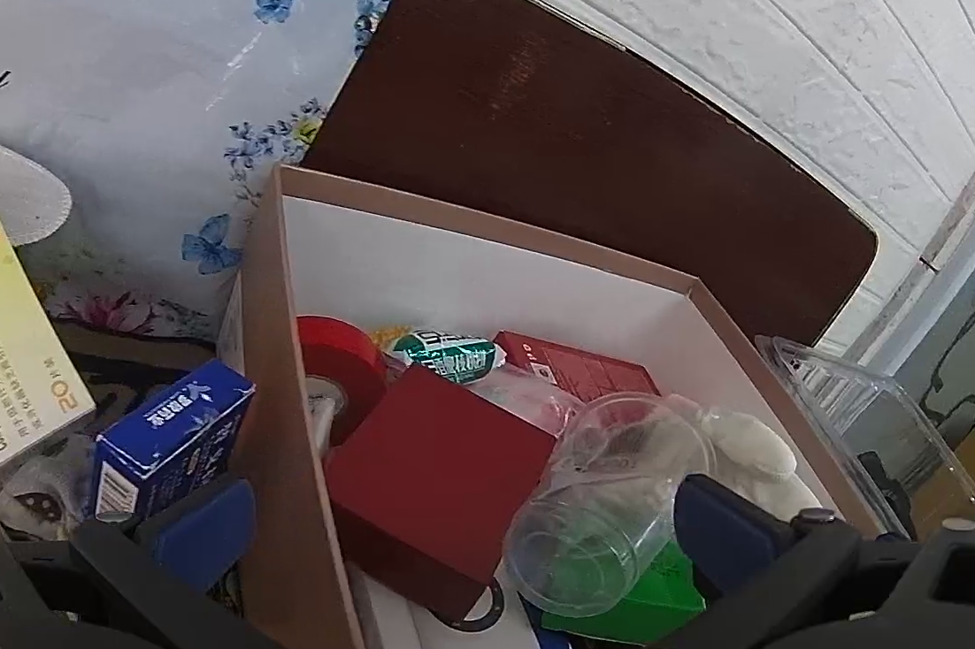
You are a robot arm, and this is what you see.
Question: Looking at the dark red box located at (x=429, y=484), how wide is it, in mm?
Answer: 66 mm

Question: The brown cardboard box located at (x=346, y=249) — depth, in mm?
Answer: 333 mm

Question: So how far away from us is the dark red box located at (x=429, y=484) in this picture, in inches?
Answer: 9.0 in

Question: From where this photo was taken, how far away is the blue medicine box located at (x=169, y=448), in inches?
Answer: 6.3 in

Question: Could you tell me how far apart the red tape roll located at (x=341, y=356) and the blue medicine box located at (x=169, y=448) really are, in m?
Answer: 0.137 m

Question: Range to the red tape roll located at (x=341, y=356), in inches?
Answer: 11.5 in

